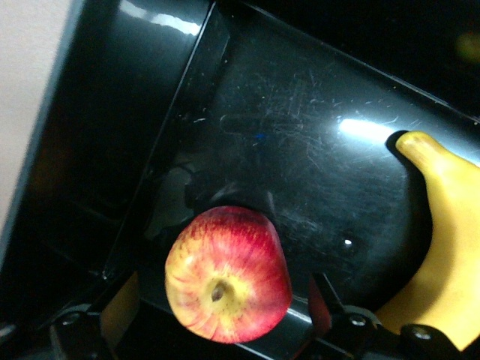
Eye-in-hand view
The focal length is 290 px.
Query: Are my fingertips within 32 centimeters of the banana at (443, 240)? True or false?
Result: True.
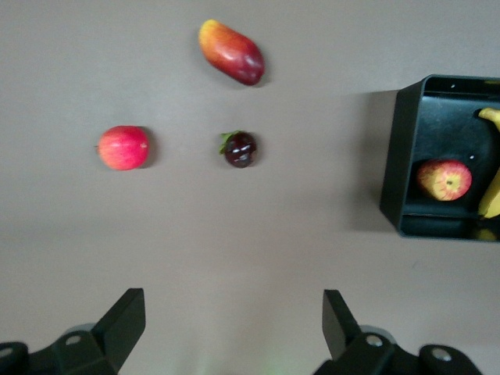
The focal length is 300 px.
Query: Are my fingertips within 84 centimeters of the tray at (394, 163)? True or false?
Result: True.
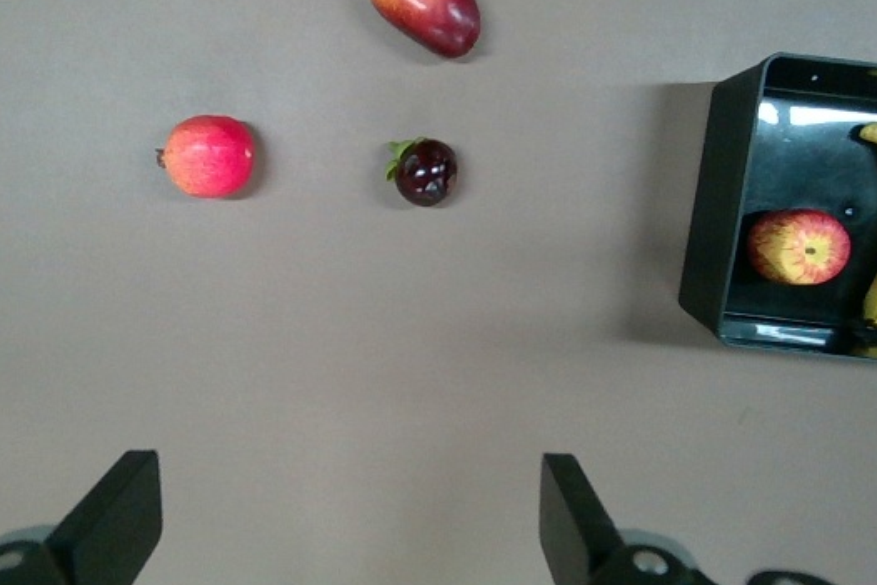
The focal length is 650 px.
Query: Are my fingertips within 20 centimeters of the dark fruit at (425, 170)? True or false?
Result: False.
